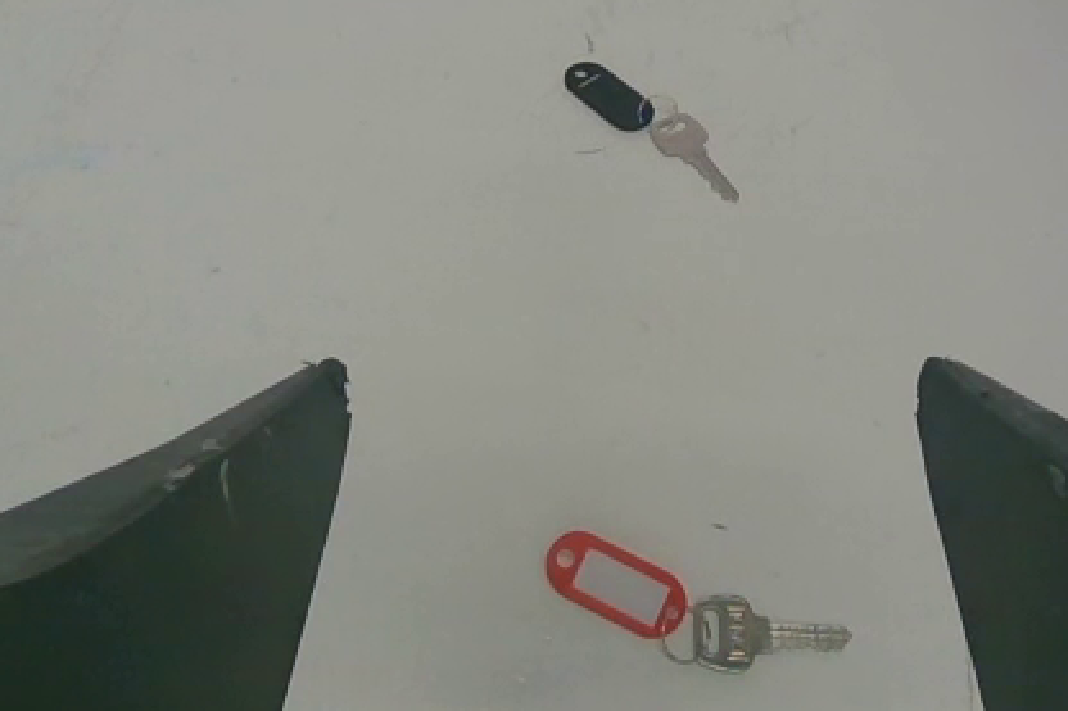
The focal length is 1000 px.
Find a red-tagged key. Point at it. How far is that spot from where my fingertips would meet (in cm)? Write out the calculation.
Where the fingertips would meet: at (630, 386), depth ~ 14.9 cm
Red-tagged key: at (594, 573), depth ~ 32.7 cm
Forward = object depth - fingertip depth = 32.7 - 14.9 = 17.8 cm
Right of the fingertips ~ -1.3 cm
Down from the fingertips ~ 8.2 cm
Distance = sqrt(forward**2 + right**2 + down**2) = sqrt(17.8**2 + (-1.3)**2 + 8.2**2) = 19.6 cm
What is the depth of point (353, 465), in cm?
34.2
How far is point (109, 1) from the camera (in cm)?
45.1
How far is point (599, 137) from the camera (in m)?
0.44
